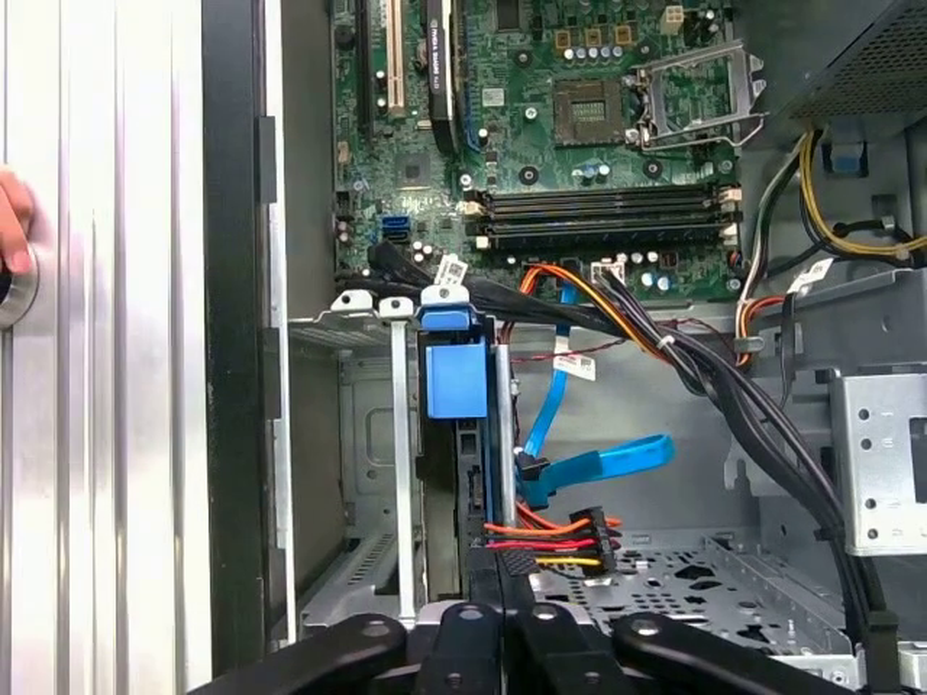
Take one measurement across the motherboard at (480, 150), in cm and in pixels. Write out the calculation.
Physical size ≈ 24.1 cm
Opposite edges: (336, 150), (735, 150)
Apparent size = 735 − 336 = 399 px
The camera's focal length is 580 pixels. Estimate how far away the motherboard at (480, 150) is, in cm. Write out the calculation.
Distance from the camera = focal length × physical size / apparent size = 580 × 24.1 / 399 = 35.0 cm
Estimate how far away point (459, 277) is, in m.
0.278
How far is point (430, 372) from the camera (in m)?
0.206
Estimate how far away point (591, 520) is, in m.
0.215
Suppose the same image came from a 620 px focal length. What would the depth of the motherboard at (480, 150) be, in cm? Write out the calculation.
Distance from the camera = focal length × physical size / apparent size = 620 × 24.1 / 399 = 37.4 cm
